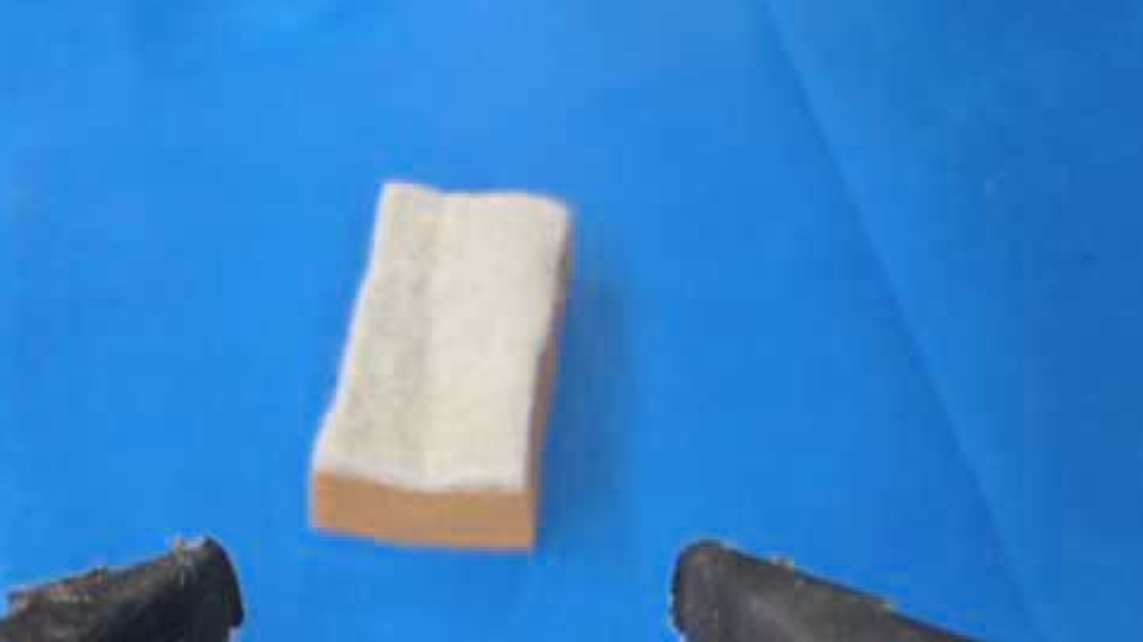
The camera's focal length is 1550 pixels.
1. Determine the physical width of the sponge located at [447, 368].
2.2 in.
2. What's the z-distance of the sponge located at [447, 368] from the camera?
16.3 in.
